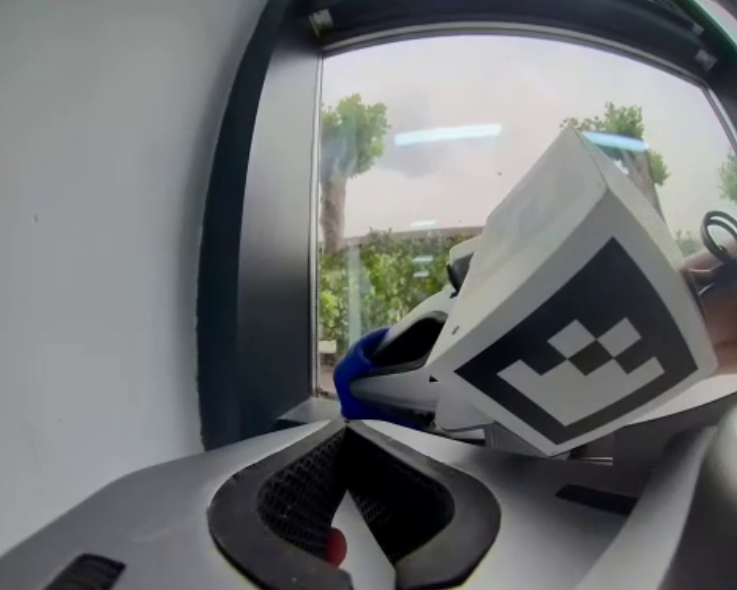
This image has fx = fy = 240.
Question: What depth does the camera see the spot at [368, 399] at? A rough figure will do.
Answer: In camera coordinates, the spot at [368, 399] has a depth of 178 mm.

Question: Tell me the distance from the camera to the spot at [564, 362]. A rough figure will do.
Answer: The spot at [564, 362] sits 50 mm from the camera.

Question: Along the viewing direction, how far away is the spot at [251, 298]? A rough figure will do.
Answer: The camera depth at the spot at [251, 298] is 170 mm.

Question: Of the spot at [253, 145] and the spot at [332, 270], is the latter farther from the camera? Reply YES or NO.
Answer: YES.

Question: Compute the depth of the spot at [360, 256] in camera coordinates. A rough figure will do.
Answer: The camera is separated from the spot at [360, 256] by 301 mm.

